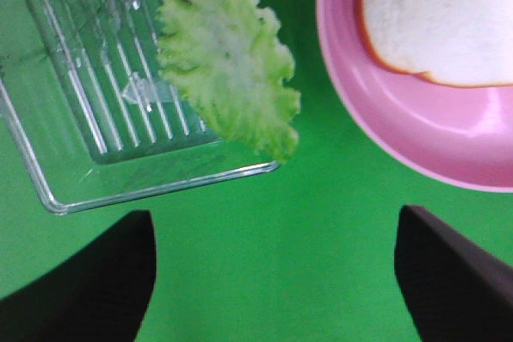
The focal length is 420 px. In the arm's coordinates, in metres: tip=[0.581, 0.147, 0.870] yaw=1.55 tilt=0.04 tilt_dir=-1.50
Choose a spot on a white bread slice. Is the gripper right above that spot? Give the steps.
White bread slice: pixel (454, 12)
Going straight down, the gripper lands at: (277, 132)
Error right in the image ≈ 0.088 m
Error up in the image ≈ 0.051 m
Image right, in the arm's axes = (cos(yaw), sin(yaw)) = (cos(1.55), sin(1.55)) = (0.021, 1.000)
Image up, in the arm's axes = (-sin(yaw), cos(yaw)) = (-1.000, 0.021)
Move = error right × image right + error up × image up = 0.088 × (0.021, 1.000) + 0.051 × (-1.000, 0.021) = (-0.049, 0.089) m
Goal = tip + move = (0.581, 0.147) + (-0.049, 0.089) = (0.532, 0.236) m
Length of the move = √((-0.049)² + 0.089²) = 0.102 m
Lined up (within 0.02 m)? 0.102 ≥ 0.02, so no
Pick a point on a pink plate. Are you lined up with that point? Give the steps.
Pink plate: pixel (480, 139)
Going straight down, the gripper lands at: (277, 132)
Error right in the image ≈ 0.120 m
Error up in the image ≈ -0.021 m
Image right, in the arm's axes = (cos(yaw), sin(yaw)) = (cos(1.55), sin(1.55)) = (0.021, 1.000)
Image up, in the arm's axes = (-sin(yaw), cos(yaw)) = (-1.000, 0.021)
Move = error right × image right + error up × image up = 0.120 × (0.021, 1.000) + (-0.021) × (-1.000, 0.021) = (0.024, 0.120) m
Goal = tip + move = (0.581, 0.147) + (0.024, 0.120) = (0.605, 0.267) m
Length of the move = √(0.024² + 0.120²) = 0.122 m
Lined up (within 0.02 m)? 0.122 ≥ 0.02, so no
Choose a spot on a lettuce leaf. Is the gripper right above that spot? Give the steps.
Lettuce leaf: pixel (222, 55)
Going straight down, the gripper lands at: (277, 132)
Error right in the image ≈ -0.032 m
Error up in the image ≈ 0.025 m
Image right, in the arm's axes = (cos(yaw), sin(yaw)) = (cos(1.55), sin(1.55)) = (0.021, 1.000)
Image up, in the arm's axes = (-sin(yaw), cos(yaw)) = (-1.000, 0.021)
Move = error right × image right + error up × image up = -0.032 × (0.021, 1.000) + 0.025 × (-1.000, 0.021) = (-0.026, -0.031) m
Goal = tip + move = (0.581, 0.147) + (-0.026, -0.031) = (0.555, 0.116) m
Length of the move = √((-0.026)² + (-0.031)²) = 0.040 m
Lined up (within 0.02 m)? 0.040 ≥ 0.02, so no
